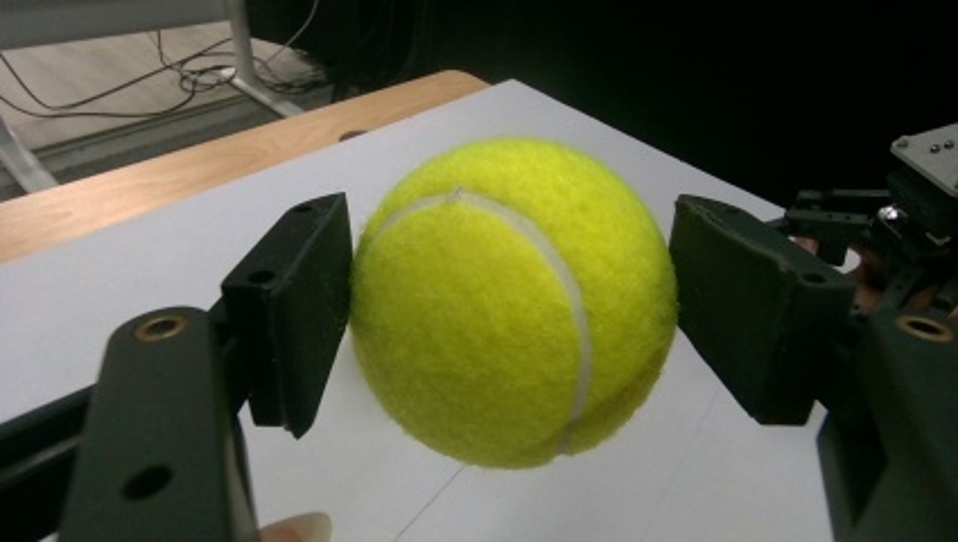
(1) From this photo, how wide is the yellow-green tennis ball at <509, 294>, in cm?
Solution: 6.6
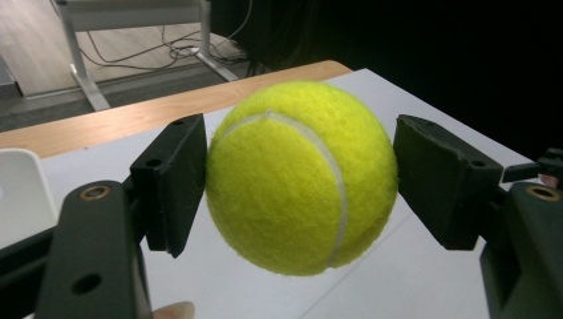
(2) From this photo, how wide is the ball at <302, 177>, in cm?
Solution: 6.5
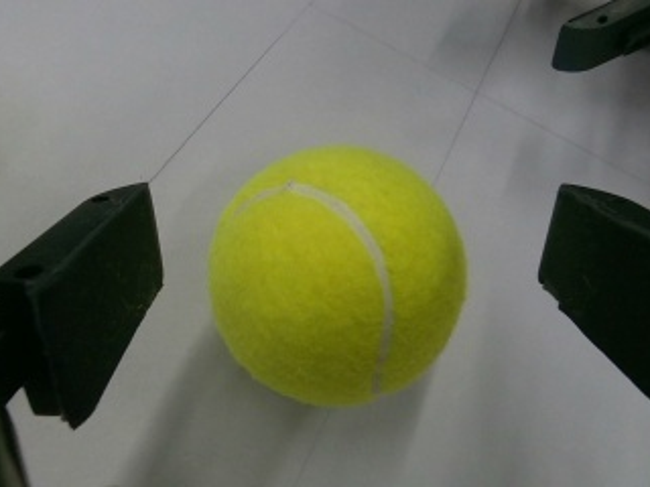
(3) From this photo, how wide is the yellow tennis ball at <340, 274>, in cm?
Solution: 5.9
